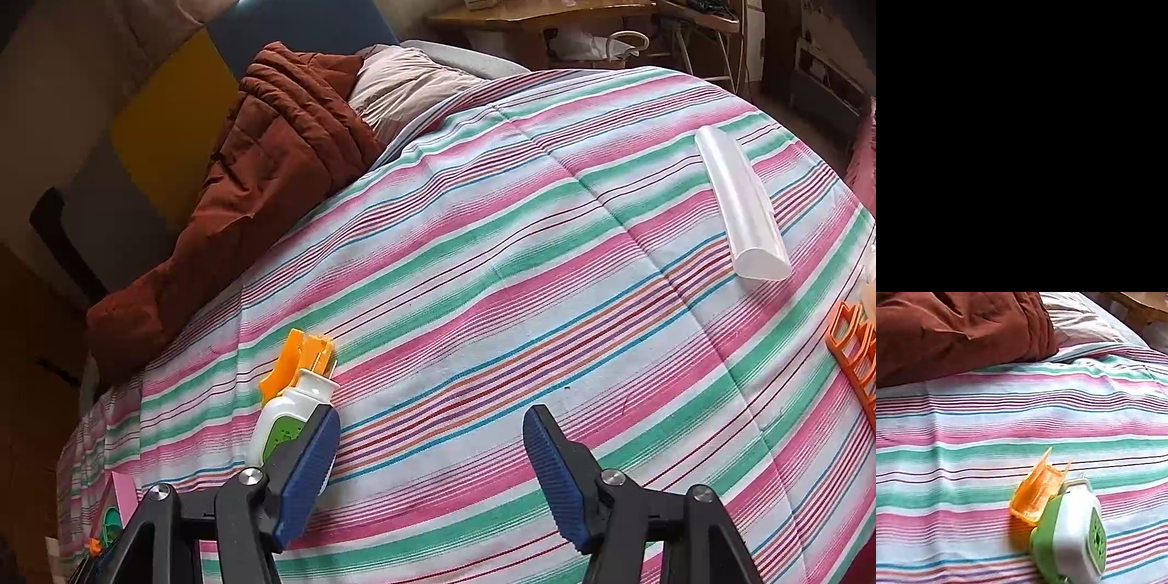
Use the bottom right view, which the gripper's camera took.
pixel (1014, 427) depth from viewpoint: 11.9 inches
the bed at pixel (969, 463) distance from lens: 10.2 inches
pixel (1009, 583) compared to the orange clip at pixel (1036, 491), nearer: pixel (1009, 583)
